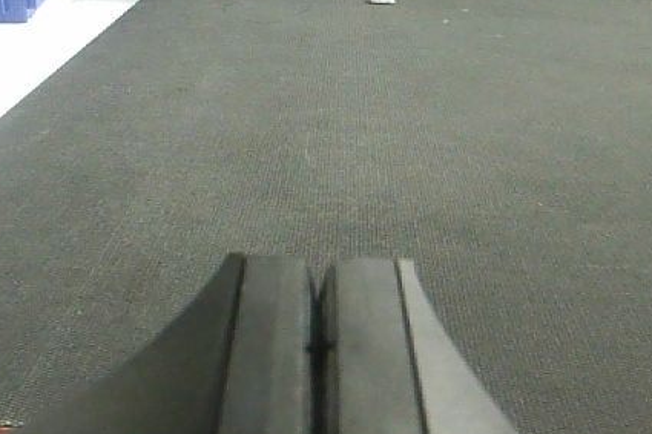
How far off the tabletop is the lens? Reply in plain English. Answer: The camera is 20.2 centimeters above the tabletop.
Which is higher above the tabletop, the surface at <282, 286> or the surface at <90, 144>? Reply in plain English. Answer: Of the surface at <282, 286> and the surface at <90, 144>, the surface at <282, 286> is higher.
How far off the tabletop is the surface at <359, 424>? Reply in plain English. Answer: The surface at <359, 424> is 14.6 centimeters above the tabletop.
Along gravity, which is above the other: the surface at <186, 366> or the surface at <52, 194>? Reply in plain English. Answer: Of the surface at <186, 366> and the surface at <52, 194>, the surface at <186, 366> is higher.
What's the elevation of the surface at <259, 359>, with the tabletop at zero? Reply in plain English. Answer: Measured up from the tabletop, the surface at <259, 359> is at 14.6 centimeters.
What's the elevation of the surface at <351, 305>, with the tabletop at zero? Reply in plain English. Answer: Measured up from the tabletop, the surface at <351, 305> is at 14.5 centimeters.
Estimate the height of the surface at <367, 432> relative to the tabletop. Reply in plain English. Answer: The surface at <367, 432> is 14.6 centimeters above the tabletop.
